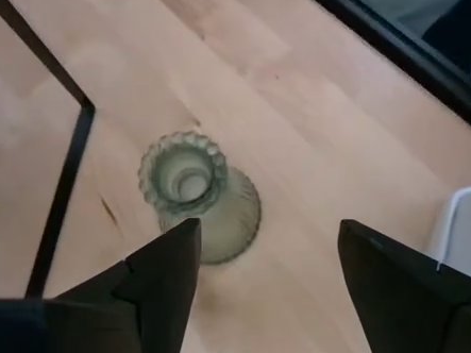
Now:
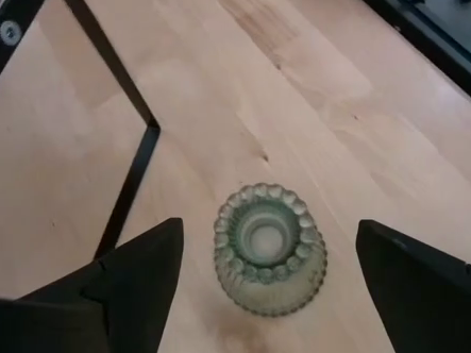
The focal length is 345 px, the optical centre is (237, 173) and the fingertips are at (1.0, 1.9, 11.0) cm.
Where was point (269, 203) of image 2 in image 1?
[187, 149]
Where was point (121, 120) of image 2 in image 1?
[55, 104]
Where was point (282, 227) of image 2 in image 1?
[204, 172]
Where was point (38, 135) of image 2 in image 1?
out of view
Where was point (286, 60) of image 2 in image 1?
[209, 30]
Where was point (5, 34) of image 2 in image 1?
out of view
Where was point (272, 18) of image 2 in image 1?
out of view
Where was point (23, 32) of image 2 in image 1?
out of view
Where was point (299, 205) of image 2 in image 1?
[211, 145]
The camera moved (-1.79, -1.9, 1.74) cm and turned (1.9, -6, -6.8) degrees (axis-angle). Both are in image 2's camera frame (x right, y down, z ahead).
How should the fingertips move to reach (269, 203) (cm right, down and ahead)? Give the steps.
Match in image 1: (187, 149)
Lens distortion: small
Without the rotation = (187, 149) rotated by (-1.9, 6, 6.8) degrees = (226, 157)
Parallax in y = 157 - 203 = -46 px
Pixels from centre = 157 - 173 = -16 px
Depth = (focal length * move down - pixels from centre * move ahead) / parallax = (345 * (-1.9) - (-16) * 1.74) / (-46) = (-655.5 - (-27.84)) / (-46) = -627.66 / (-46) = 13.6 cm
Right of the camera = (x - centre x) * depth / focal length = (269 - 237) * 13.6 / 345 = 1.3 cm
Down from the camera = (y - centre y) * depth / focal length = (203 - 173) * 13.6 / 345 = 1.2 cm
From the fingertips = (right, down, depth) - fingertips = (1.3, 1.2, 13.6) - (1.0, 1.9, 11.0) = (0.3, -0.7, 2.6) cm
Would the fingertips close on that exact spot? no
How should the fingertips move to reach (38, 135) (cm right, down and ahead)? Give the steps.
Match in image 1: out of view, so can't triangulate
Depth by eye ~ 26.8 cm
Right of the camera = (x - centre x) * depth / focal length = (38 - 237) * 26.8 / 345 = -15.5 cm
Down from the camera = (y - centre y) * depth / focal length = (135 - 173) * 26.8 / 345 = -3.0 cm
From the fingertips = (right, down, depth) - fingertips = (-15.5, -3.0, 26.8) - (1.0, 1.9, 11.0) = (-16.5, -4.9, 15.8) cm
Would the fingertips close on that exact spot? no
